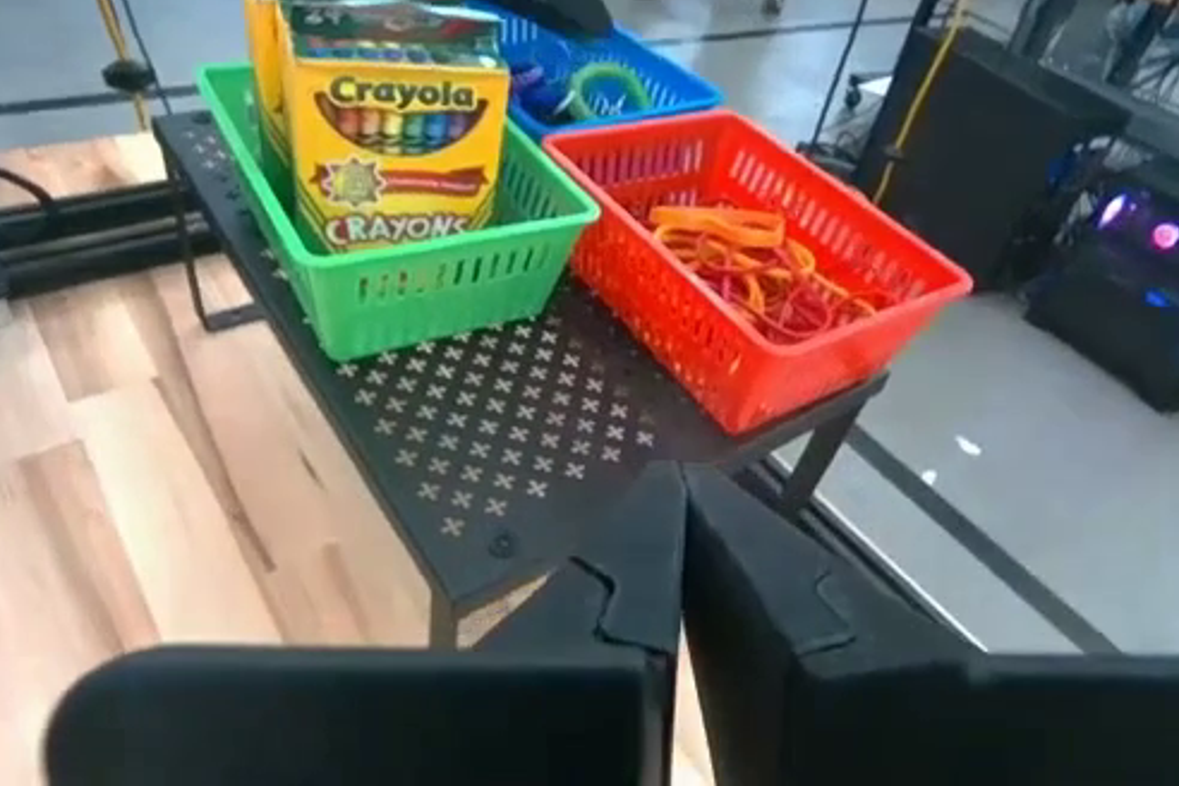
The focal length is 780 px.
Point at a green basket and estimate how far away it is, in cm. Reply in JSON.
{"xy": [396, 295], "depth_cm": 27.1}
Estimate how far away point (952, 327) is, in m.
2.183
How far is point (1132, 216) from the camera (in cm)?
204.4
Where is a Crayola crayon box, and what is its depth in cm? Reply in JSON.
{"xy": [396, 80], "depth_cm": 26.0}
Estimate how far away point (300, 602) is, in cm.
35.9
